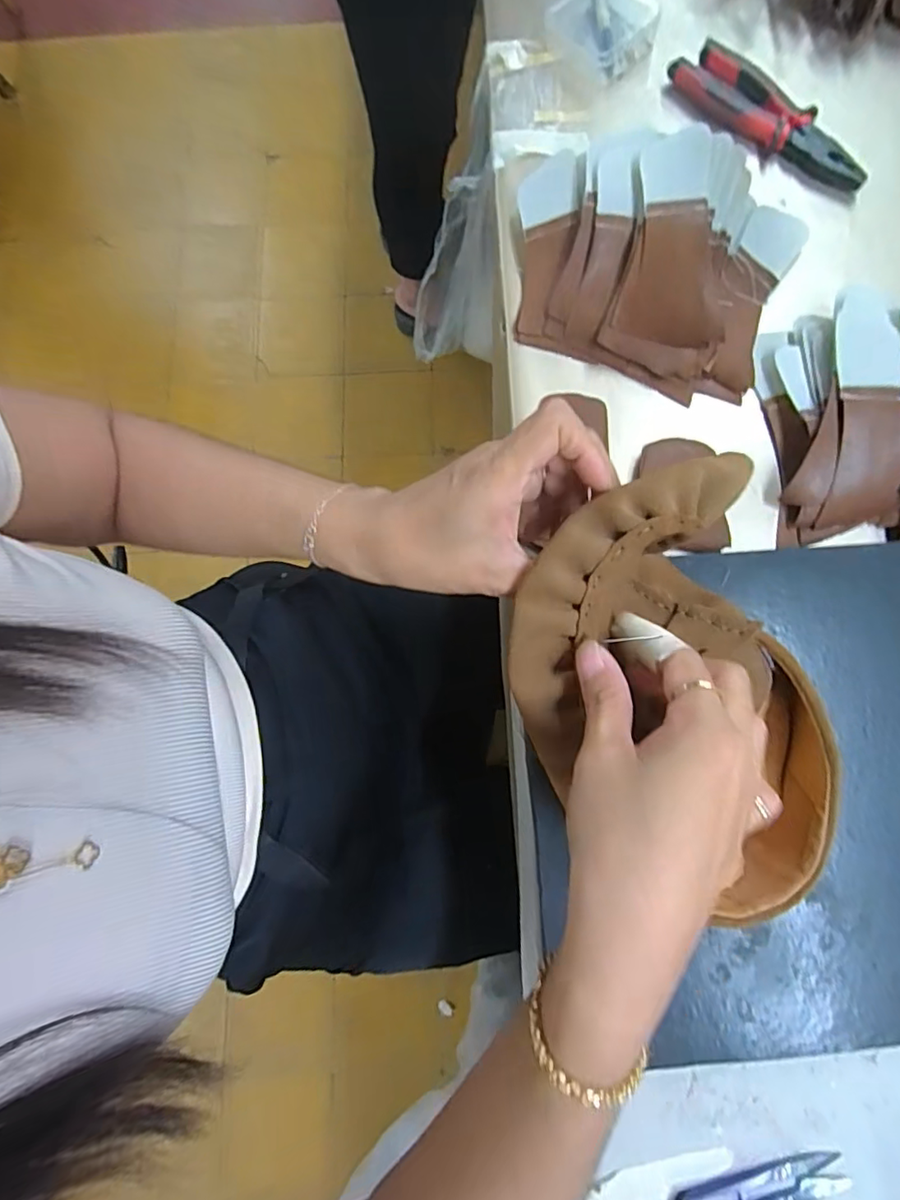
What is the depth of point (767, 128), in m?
0.44
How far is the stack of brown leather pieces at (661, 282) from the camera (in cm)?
41.0
